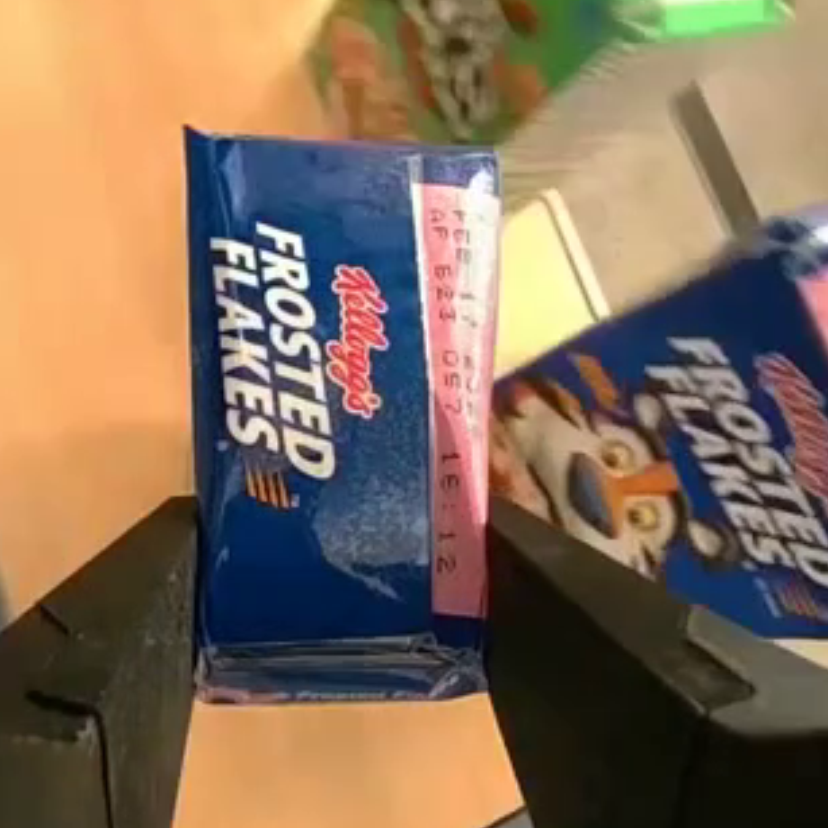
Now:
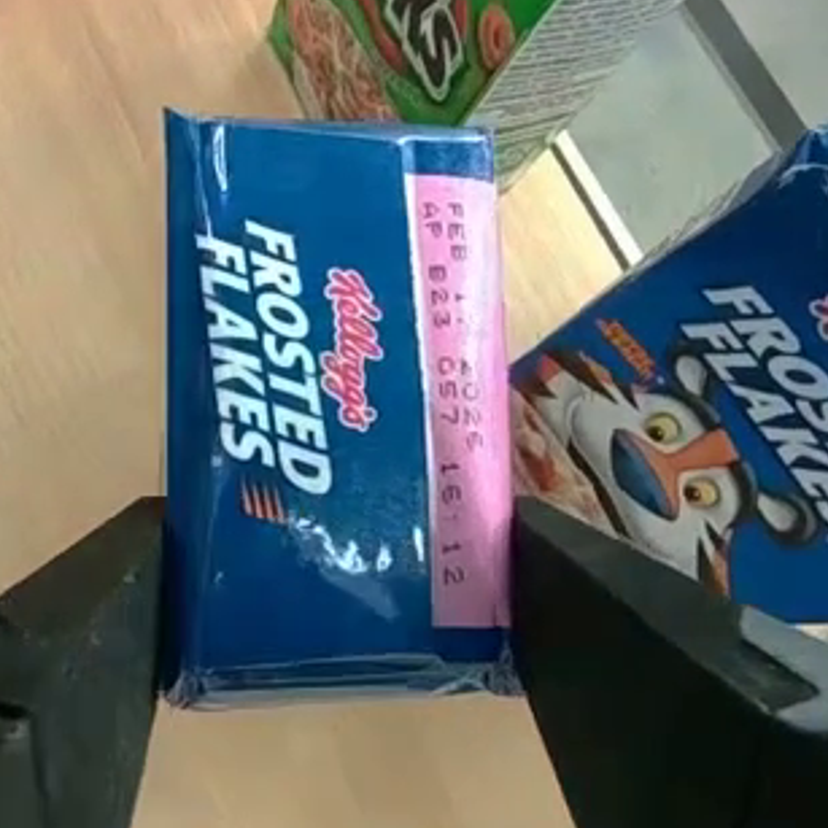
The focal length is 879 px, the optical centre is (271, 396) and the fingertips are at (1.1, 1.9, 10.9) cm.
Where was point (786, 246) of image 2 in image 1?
[743, 309]
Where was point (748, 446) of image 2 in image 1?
[689, 478]
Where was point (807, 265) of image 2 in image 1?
[759, 328]
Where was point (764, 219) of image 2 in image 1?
[728, 284]
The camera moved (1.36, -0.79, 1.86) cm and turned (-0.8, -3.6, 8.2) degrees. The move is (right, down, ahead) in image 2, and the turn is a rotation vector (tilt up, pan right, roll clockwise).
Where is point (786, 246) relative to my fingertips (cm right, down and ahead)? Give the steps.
Same point in image 1: (743, 309)
Lens distortion: small
With the camera's turn undone = (743, 309) rotated by (0.8, 3.6, -8.2) degrees = (799, 220)
Shift in y = 220 - 246 = -26 px
Pixels from centre = 220 - 396 = -176 px
Depth = (focal length × move down - pixels from centre × move ahead) / shift = (879 × (-0.79) - (-176) × 1.86) / (-26) = (-694.41 - (-327.36)) / (-26) = -367.05 / (-26) = 14.1 cm
Right of the camera = (x - centre x) × depth / focal length = (786 - 271) × 14.1 / 879 = 8.3 cm
Down from the camera = (y - centre y) × depth / focal length = (246 - 396) × 14.1 / 879 = -2.4 cm
Offset = (right, down, depth) - fingertips = (8.3, -2.4, 14.1) - (1.1, 1.9, 10.9) = (7.2, -4.3, 3.2) cm
Between the fingers? no
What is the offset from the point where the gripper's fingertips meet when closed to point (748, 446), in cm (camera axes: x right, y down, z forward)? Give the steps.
Same point in image 1: (689, 478)
Lens distortion: small
With the camera's turn undone = (689, 478) rotated by (0.8, 3.6, -8.2) degrees = (765, 402)
Shift in y = 402 - 446 = -44 px
Pixels from centre = 402 - 396 = 6 px
Depth = (focal length × move down - pixels from centre × move ahead) / shift = (879 × (-0.79) - 6 × 1.86) / (-44) = (-694.41 - 11.16) / (-44) = -705.57 / (-44) = 16.0 cm
Right of the camera = (x - centre x) × depth / focal length = (748 - 271) × 16.0 / 879 = 8.7 cm
Down from the camera = (y - centre y) × depth / focal length = (446 - 396) × 16.0 / 879 = 0.9 cm
Offset = (right, down, depth) - fingertips = (8.7, 0.9, 16.0) - (1.1, 1.9, 10.9) = (7.6, -1.0, 5.1) cm
Between the fingers? no
